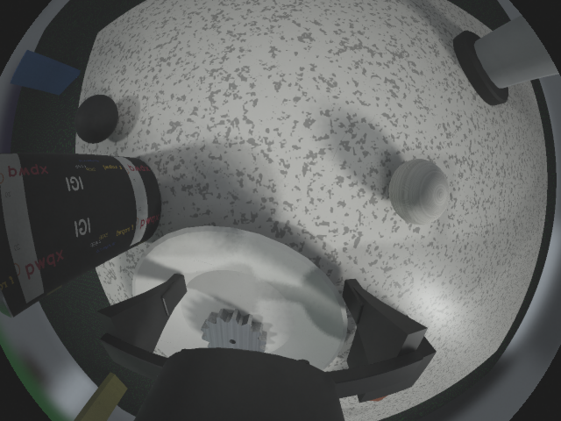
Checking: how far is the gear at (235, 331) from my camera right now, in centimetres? approx. 11.9 centimetres
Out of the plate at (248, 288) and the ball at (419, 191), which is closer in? the ball
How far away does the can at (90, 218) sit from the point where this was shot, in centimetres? approx. 5.5 centimetres
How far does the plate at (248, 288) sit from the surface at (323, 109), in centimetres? approx. 12.8 centimetres
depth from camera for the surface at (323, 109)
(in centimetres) approx. 10.8 centimetres
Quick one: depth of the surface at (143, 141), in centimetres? approx. 11.3 centimetres
